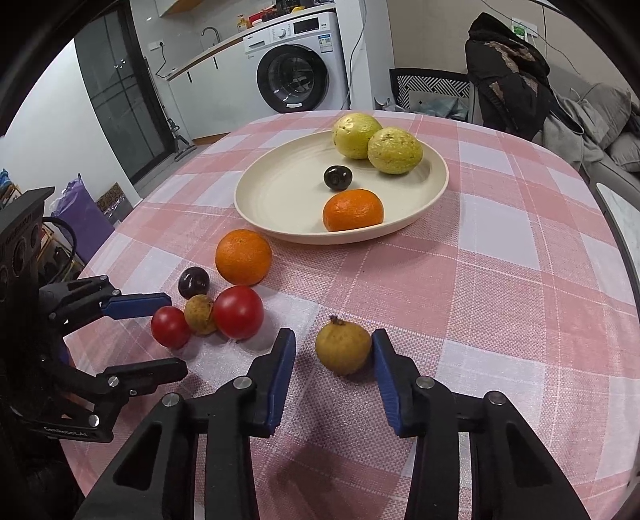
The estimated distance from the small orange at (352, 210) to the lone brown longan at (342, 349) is 86 mm.
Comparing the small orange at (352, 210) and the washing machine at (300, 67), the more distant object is the washing machine.
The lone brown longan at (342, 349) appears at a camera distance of 107 mm.
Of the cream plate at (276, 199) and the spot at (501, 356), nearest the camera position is the spot at (501, 356).
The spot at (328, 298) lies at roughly 153 mm from the camera.
